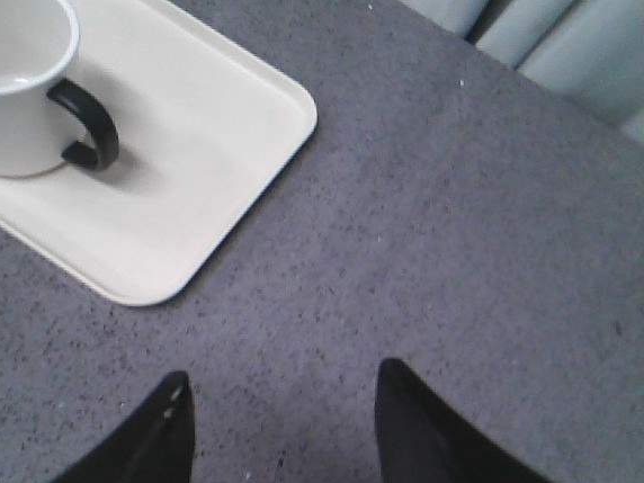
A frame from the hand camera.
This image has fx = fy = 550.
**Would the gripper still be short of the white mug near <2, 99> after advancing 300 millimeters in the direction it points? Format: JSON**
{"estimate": false}

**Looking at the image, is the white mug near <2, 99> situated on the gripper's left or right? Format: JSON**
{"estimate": "left"}

